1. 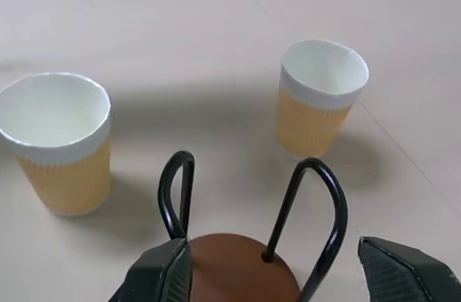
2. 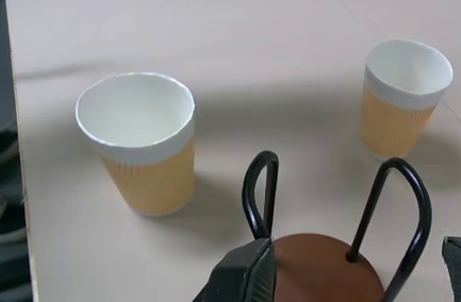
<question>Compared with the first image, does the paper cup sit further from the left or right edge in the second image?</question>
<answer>left</answer>
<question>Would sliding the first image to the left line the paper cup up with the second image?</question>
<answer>no</answer>
